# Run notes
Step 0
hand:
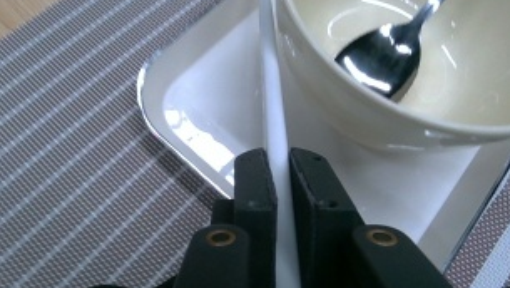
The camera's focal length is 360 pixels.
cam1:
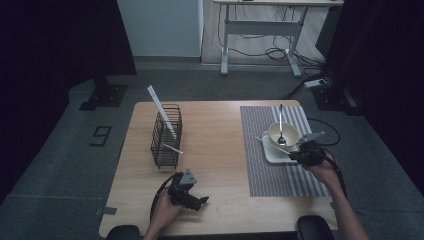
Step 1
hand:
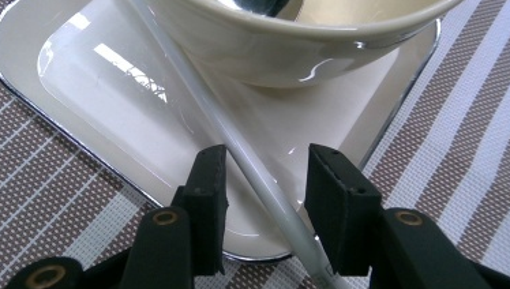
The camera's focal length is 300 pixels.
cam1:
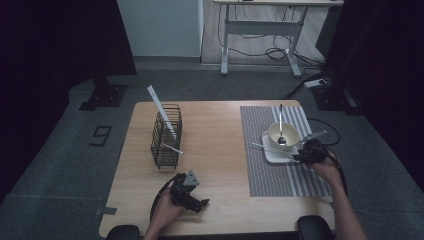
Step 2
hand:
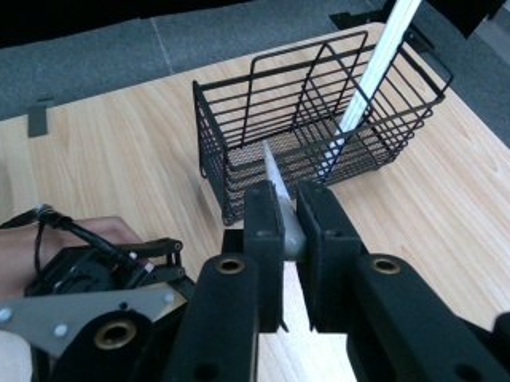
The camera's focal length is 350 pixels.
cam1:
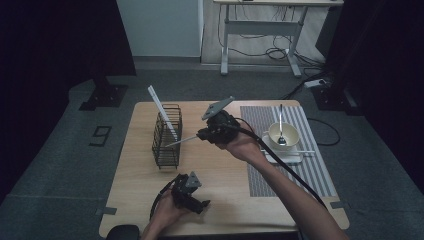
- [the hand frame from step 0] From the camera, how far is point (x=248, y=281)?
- It's about 60 mm away.
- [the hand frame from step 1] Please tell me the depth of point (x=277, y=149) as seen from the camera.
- Approximately 128 mm.
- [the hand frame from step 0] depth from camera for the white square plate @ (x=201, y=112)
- Approximately 173 mm.
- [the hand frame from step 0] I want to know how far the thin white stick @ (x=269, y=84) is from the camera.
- I'd say 134 mm.
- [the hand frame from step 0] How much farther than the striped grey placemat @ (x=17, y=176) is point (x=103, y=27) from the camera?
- Roughly 32 mm farther from the camera.
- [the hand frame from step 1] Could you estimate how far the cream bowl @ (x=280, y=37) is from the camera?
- The depth is 71 mm.
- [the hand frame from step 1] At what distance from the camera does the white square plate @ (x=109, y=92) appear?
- Estimated at 127 mm.
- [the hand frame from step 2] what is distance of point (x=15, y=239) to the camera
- Looks like 237 mm.
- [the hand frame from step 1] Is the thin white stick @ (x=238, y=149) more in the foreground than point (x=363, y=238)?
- nope
